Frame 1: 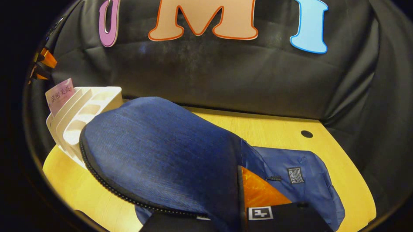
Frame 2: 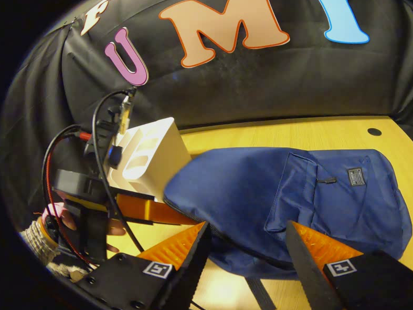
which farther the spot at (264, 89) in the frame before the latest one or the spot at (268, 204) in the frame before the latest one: spot at (264, 89) in the frame before the latest one
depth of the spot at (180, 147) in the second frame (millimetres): 476
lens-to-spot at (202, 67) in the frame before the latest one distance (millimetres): 424
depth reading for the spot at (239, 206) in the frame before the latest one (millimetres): 76
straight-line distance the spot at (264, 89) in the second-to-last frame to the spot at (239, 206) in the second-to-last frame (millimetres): 440
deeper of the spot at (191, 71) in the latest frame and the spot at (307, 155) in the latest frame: spot at (191, 71) in the latest frame
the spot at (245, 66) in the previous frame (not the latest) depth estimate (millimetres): 402
